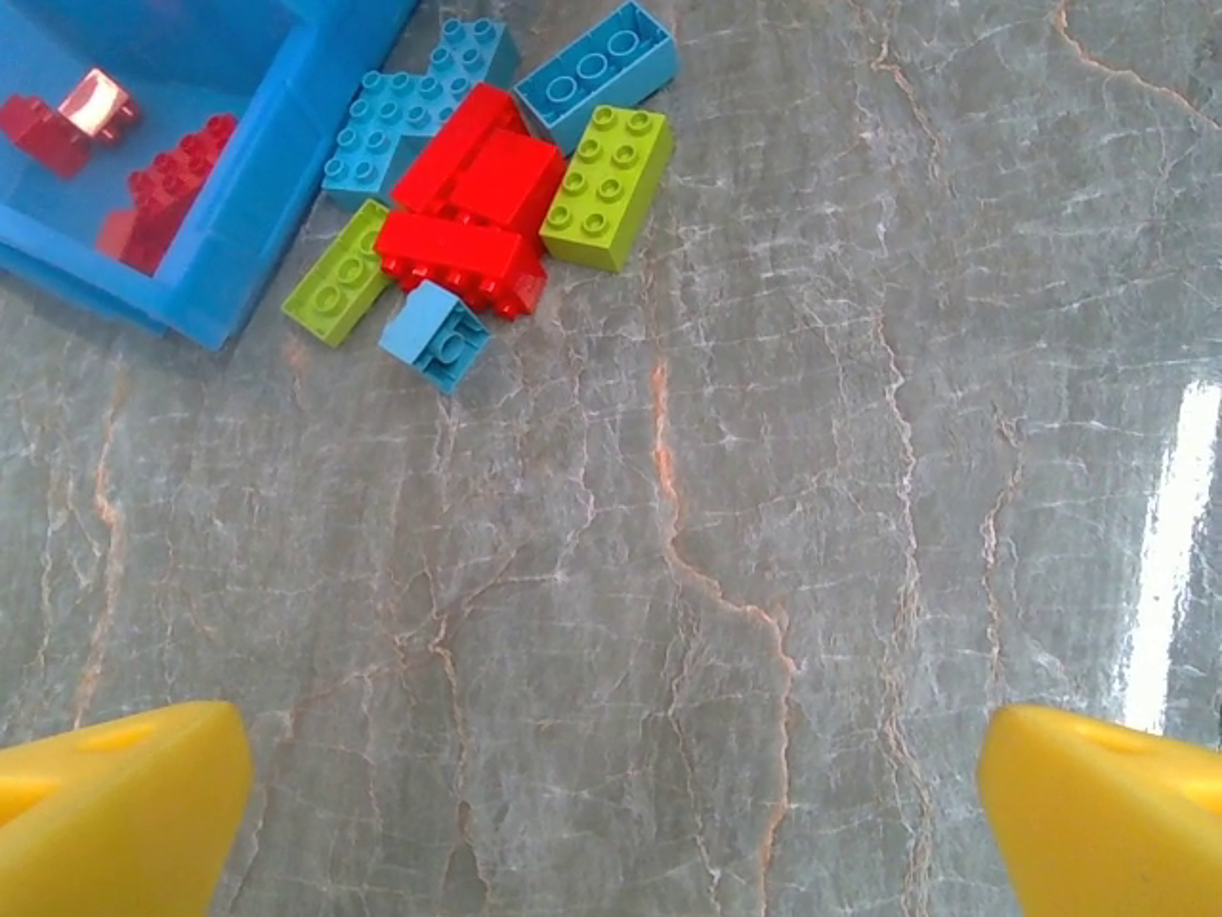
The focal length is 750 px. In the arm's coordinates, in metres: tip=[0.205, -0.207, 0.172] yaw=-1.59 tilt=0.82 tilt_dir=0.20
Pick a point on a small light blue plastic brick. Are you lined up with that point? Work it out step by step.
Small light blue plastic brick: pixel (434, 333)
Spot straight below the gripper: (734, 729)
Offset right in the image ≈ -0.100 m
Offset up in the image ≈ 0.143 m
Image right, in the arm's axes = (cos(yaw), sin(yaw)) = (cos(-1.59), sin(-1.59)) = (-0.019, -1.000)
Image up, in the arm's axes = (-sin(yaw), cos(yaw)) = (1.000, -0.019)
Move = offset right · image right + offset up · image up = -0.100 · (-0.019, -1.000) + 0.143 · (1.000, -0.019) = (0.145, 0.097) m
Goal = tip + move = (0.205, -0.207) + (0.145, 0.097) = (0.350, -0.110) m
Length of the move = √(0.145² + 0.097²) = 0.174 m
Lined up (within 0.02 m)? 0.174 ≥ 0.02, so no
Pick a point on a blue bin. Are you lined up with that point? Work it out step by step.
Blue bin: pixel (281, 65)
Spot straight below the gripper: (734, 729)
Offset right in the image ≈ -0.166 m
Offset up in the image ≈ 0.267 m
Image right, in the arm's axes = (cos(yaw), sin(yaw)) = (cos(-1.59), sin(-1.59)) = (-0.019, -1.000)
Image up, in the arm's axes = (-sin(yaw), cos(yaw)) = (1.000, -0.019)
Move = offset right · image right + offset up · image up = -0.166 · (-0.019, -1.000) + 0.267 · (1.000, -0.019) = (0.270, 0.161) m
Goal = tip + move = (0.205, -0.207) + (0.270, 0.161) = (0.475, -0.046) m
Length of the move = √(0.270² + 0.161²) = 0.314 m
Lined up (within 0.02 m)? 0.314 ≥ 0.02, so no
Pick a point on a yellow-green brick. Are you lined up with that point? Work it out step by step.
Yellow-green brick: pixel (613, 176)
Spot straight below the gripper: (734, 729)
Offset right in the image ≈ -0.031 m
Offset up in the image ≈ 0.207 m
Image right, in the arm's axes = (cos(yaw), sin(yaw)) = (cos(-1.59), sin(-1.59)) = (-0.019, -1.000)
Image up, in the arm's axes = (-sin(yaw), cos(yaw)) = (1.000, -0.019)
Move = offset right · image right + offset up · image up = -0.031 · (-0.019, -1.000) + 0.207 · (1.000, -0.019) = (0.208, 0.027) m
Goal = tip + move = (0.205, -0.207) + (0.208, 0.027) = (0.413, -0.180) m
Length of the move = √(0.208² + 0.027²) = 0.210 m
Lined up (within 0.02 m)? 0.210 ≥ 0.02, so no
